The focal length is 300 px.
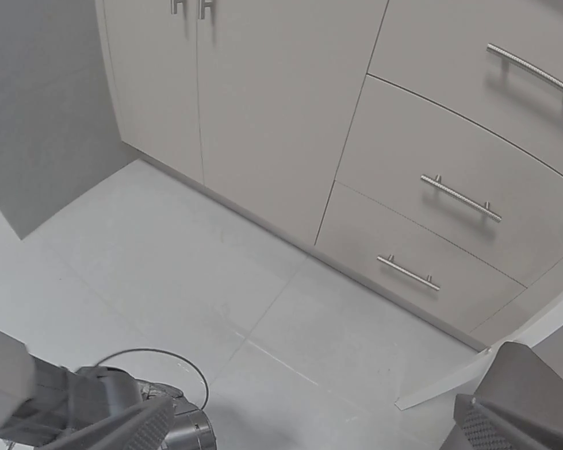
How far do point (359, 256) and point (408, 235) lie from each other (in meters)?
0.15

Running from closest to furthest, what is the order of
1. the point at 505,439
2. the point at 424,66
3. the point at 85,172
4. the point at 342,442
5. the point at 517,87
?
the point at 505,439 → the point at 517,87 → the point at 424,66 → the point at 342,442 → the point at 85,172

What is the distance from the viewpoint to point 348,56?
17.18 inches

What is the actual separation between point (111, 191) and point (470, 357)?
127.4 centimetres

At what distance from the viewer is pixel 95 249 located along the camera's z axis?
81.6 cm

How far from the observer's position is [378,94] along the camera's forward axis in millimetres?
446

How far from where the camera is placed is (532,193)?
0.37 meters

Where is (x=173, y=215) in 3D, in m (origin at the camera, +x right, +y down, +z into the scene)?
(-0.346, -0.035, 0.939)

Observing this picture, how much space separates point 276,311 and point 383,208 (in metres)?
0.38

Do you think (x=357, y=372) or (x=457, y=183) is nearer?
(x=457, y=183)

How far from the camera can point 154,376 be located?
60.4 cm

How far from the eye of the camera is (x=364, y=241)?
2.137 ft

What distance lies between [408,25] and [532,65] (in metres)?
0.18

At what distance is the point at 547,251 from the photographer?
1.316ft

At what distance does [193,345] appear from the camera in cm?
66.5

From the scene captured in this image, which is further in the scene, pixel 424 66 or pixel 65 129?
pixel 65 129

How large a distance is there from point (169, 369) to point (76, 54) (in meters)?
0.88

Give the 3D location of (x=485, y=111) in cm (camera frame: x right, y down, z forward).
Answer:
(28.9, -17.0, 36.1)

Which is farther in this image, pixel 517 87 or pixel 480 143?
pixel 480 143

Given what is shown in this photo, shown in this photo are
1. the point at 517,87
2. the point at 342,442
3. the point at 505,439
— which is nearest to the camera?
the point at 505,439

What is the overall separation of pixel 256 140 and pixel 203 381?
21.83 inches

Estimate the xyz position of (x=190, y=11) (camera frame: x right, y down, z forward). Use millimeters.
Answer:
(-196, -445, 543)

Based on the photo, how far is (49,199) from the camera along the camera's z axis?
2.770 ft
